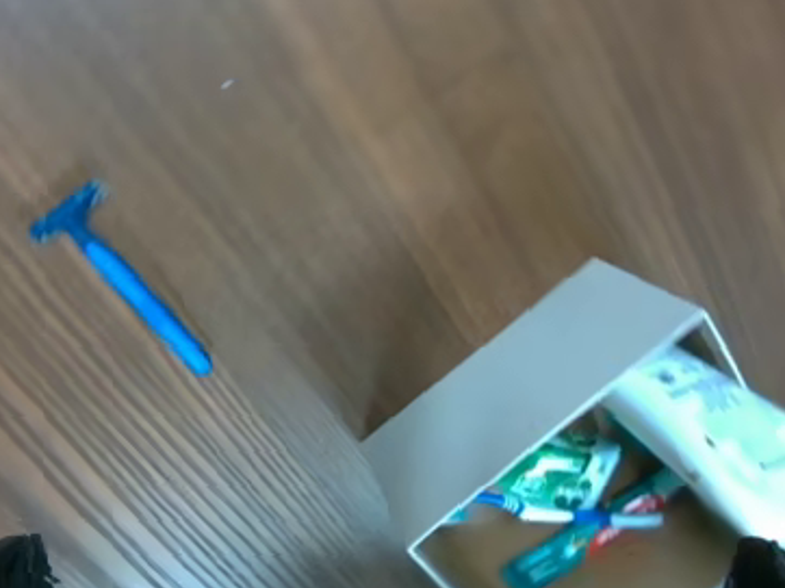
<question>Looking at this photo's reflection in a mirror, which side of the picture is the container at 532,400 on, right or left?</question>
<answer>Left.</answer>
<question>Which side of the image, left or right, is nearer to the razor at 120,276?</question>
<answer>Left.</answer>
